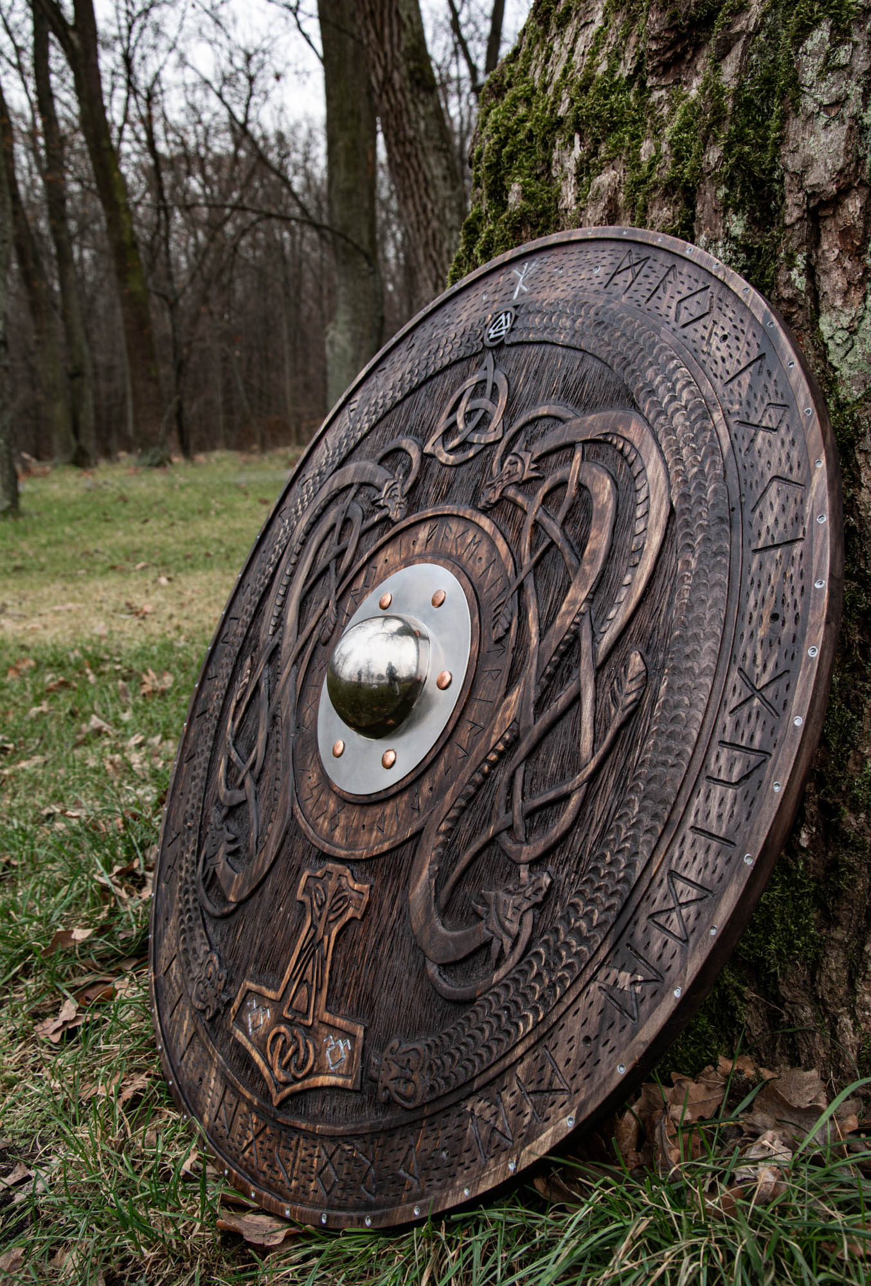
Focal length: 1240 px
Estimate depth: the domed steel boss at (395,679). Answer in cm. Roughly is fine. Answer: 91 centimeters, roughly.
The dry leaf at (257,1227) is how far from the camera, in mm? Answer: Looks like 869 millimeters.
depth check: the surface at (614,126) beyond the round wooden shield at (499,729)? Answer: yes
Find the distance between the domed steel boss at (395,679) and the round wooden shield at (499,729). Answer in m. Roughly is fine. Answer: Approximately 0.10 meters.
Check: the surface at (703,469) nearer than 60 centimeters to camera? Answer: no
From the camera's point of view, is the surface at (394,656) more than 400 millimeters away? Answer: yes
